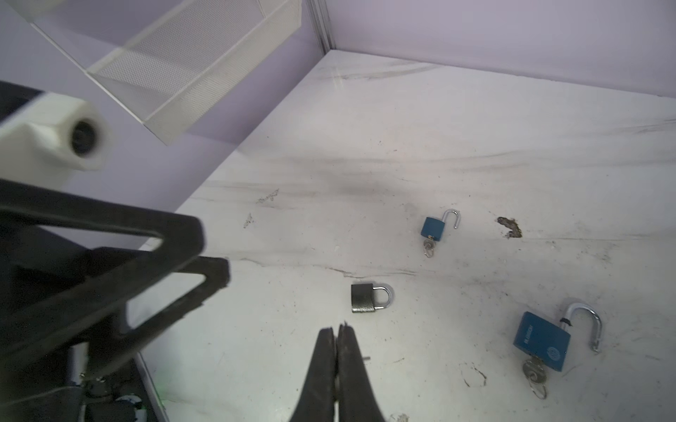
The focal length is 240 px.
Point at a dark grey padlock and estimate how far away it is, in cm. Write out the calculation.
Pixel: (364, 304)
Edges: (351, 298), (392, 296)
Span in the image = √((392 - 351)² + (298 - 296)²) = 41 px
Actual span ≈ 5.2 cm
Depth = focal length × actual span / span in the image = 240 × 5.2 / 41 = 30.4 cm
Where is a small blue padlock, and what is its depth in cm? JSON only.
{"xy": [433, 227], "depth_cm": 31.7}
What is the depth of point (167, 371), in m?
0.330
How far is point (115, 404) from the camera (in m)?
0.283
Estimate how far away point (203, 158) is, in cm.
53.2
